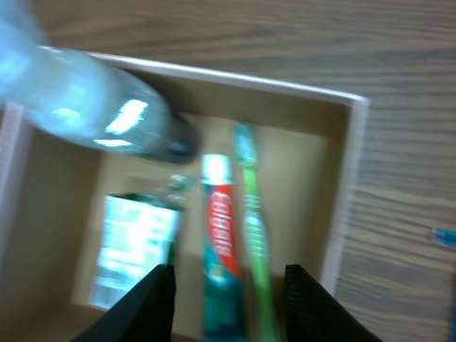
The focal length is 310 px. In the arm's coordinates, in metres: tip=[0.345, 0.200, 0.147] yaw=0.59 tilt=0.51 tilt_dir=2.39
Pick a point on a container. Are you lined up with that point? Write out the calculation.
Container: pixel (30, 269)
Spot straight below the gripper: (247, 227)
Offset right in the picture ≈ -0.144 m
Offset up in the picture ≈ -0.025 m
Picture right, in the arm's axes = (cos(yaw), sin(yaw)) = (cos(0.59), sin(0.59)) = (0.831, 0.556)
Picture up, in the arm's axes = (-sin(yaw), cos(yaw)) = (-0.556, 0.831)
Move = offset right * picture right + offset up * picture up = -0.144 * (0.831, 0.556) + (-0.025) * (-0.556, 0.831) = (-0.106, -0.101) m
Goal = tip + move = (0.345, 0.200) + (-0.106, -0.101) = (0.239, 0.099) m
Length of the move = sqrt((-0.106)^2 + (-0.101)^2) = 0.146 m
Lined up (within 0.02 m)? 0.146 >= 0.02, so no
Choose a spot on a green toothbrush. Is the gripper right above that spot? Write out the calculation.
Green toothbrush: pixel (256, 243)
Spot straight below the gripper: (247, 227)
Offset right in the picture ≈ 0.007 m
Offset up in the picture ≈ -0.012 m
Picture right, in the arm's axes = (cos(yaw), sin(yaw)) = (cos(0.59), sin(0.59)) = (0.831, 0.556)
Picture up, in the arm's axes = (-sin(yaw), cos(yaw)) = (-0.556, 0.831)
Move = offset right * picture right + offset up * picture up = 0.007 * (0.831, 0.556) + (-0.012) * (-0.556, 0.831) = (0.012, -0.006) m
Goal = tip + move = (0.345, 0.200) + (0.012, -0.006) = (0.357, 0.194) m
Length of the move = sqrt(0.012^2 + (-0.006)^2) = 0.013 m
Lined up (within 0.02 m)? 0.013 < 0.02, so yes
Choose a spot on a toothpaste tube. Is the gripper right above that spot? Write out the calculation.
Toothpaste tube: pixel (224, 324)
Spot straight below the gripper: (247, 227)
Offset right in the picture ≈ -0.017 m
Offset up in the picture ≈ -0.072 m
Picture right, in the arm's axes = (cos(yaw), sin(yaw)) = (cos(0.59), sin(0.59)) = (0.831, 0.556)
Picture up, in the arm's axes = (-sin(yaw), cos(yaw)) = (-0.556, 0.831)
Move = offset right * picture right + offset up * picture up = -0.017 * (0.831, 0.556) + (-0.072) * (-0.556, 0.831) = (0.026, -0.069) m
Goal = tip + move = (0.345, 0.200) + (0.026, -0.069) = (0.371, 0.131) m
Length of the move = sqrt(0.026^2 + (-0.069)^2) = 0.074 m
Lined up (within 0.02 m)? 0.074 >= 0.02, so no
